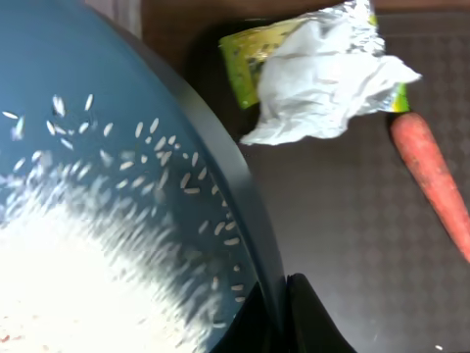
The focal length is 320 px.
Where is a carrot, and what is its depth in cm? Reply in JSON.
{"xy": [414, 138], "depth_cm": 24.5}
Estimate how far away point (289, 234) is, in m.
0.261
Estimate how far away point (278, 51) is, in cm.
24.3
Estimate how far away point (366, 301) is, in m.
0.258
